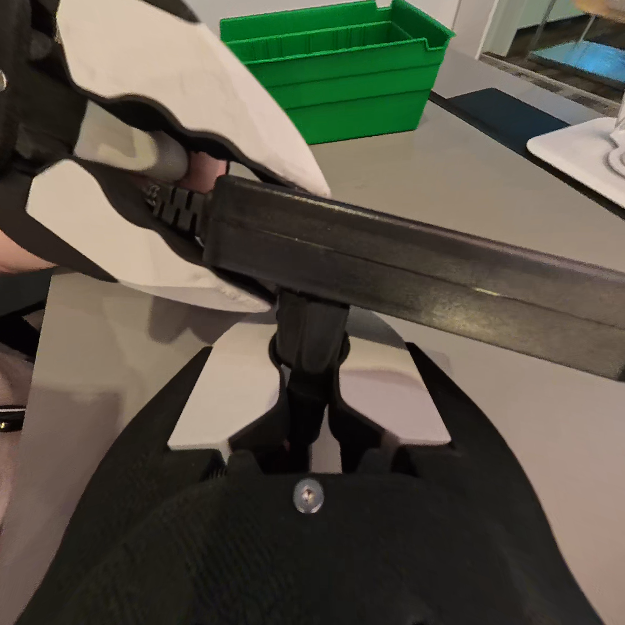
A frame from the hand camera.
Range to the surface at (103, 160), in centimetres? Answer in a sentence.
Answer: The z-distance from the camera to the surface at (103, 160) is 10.9 cm.
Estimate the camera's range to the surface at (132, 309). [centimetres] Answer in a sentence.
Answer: In this image, the depth of the surface at (132, 309) is roughly 25.2 cm.
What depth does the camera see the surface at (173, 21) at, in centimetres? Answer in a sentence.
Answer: The camera is separated from the surface at (173, 21) by 7.0 cm.
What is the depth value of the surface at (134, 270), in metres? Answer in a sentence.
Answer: Along the camera's viewing axis, the surface at (134, 270) is 0.089 m out.
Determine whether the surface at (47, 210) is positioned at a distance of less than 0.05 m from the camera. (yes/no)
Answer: No
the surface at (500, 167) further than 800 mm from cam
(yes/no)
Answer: No
